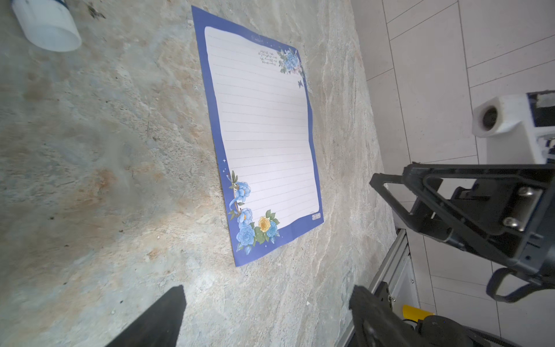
| far object the letter @ <264, 135> vs point <211, 189> | The letter @ <264, 135>. |
| point <241, 139> z-depth | 21.9 cm. |
| point <317, 116> camera distance | 32.3 cm. |
| point <419, 174> depth (from camera) | 15.5 cm. |
| real distance the letter @ <264, 135> to point <411, 322> | 52.2 cm. |
| depth reading for point <390, 140> | 53.9 cm. |
| range to point <404, 273> | 53.1 cm. |
